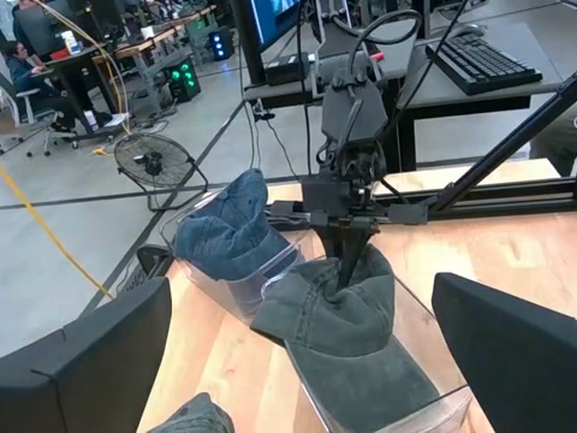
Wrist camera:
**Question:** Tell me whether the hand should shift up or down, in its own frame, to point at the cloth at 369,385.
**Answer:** down

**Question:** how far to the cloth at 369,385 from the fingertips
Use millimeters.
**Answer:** 313 mm

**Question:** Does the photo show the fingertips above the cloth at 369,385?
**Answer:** yes

